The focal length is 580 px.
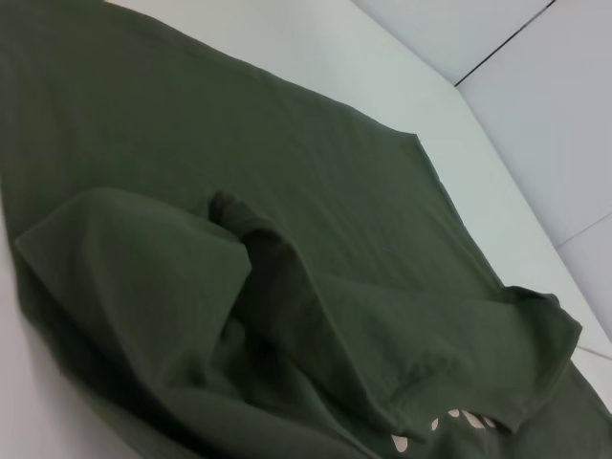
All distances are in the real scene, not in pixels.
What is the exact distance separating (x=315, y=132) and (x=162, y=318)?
31.1 centimetres

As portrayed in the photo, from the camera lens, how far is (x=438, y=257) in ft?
1.82

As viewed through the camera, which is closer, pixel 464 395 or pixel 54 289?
pixel 54 289

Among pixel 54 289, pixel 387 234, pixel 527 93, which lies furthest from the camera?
pixel 527 93

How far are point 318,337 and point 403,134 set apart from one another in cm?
43.2

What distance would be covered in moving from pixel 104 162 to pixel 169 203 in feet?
0.13

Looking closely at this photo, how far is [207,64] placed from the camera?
1.494 ft

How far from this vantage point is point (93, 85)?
34.2 cm

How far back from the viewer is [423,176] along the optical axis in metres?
0.66

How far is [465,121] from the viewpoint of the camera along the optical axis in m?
1.01

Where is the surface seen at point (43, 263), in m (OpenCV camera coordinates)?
(-0.107, 0.013, 0.246)

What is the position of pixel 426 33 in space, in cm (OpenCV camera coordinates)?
(22.2, -34.9, 102.6)

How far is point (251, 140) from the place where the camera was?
436 millimetres

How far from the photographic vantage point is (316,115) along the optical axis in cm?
54.8

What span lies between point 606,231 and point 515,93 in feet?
1.00

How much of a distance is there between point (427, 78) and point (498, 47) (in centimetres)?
19.0

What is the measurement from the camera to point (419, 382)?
1.219 feet

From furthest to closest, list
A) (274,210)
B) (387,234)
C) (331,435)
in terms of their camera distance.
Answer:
1. (387,234)
2. (274,210)
3. (331,435)

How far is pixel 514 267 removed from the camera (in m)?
0.72

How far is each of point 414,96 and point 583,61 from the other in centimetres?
32.5

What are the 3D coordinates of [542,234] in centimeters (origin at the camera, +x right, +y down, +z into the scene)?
(38.0, 0.2, 92.0)

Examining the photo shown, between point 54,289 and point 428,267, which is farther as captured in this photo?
point 428,267
